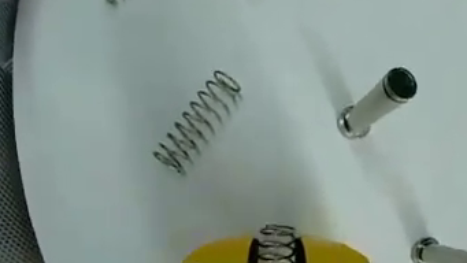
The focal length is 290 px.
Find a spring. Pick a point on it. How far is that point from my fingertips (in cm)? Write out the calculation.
Where the fingertips would meet: pixel (276, 245), depth ≈ 12.5 cm
Spring: pixel (210, 110), depth ≈ 14.3 cm
Forward = object depth − fingertip depth = 14.3 − 12.5 = 1.8 cm
Right of the fingertips ≈ -3.2 cm
Down from the fingertips ≈ -6.3 cm
Straight-line distance = √(forward² + right² + down²) = √(1.8² + (-3.2)² + (-6.3)²) = 7.3 cm
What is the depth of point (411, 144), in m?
0.139
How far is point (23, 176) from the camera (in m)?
0.130
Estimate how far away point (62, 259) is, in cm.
11.8
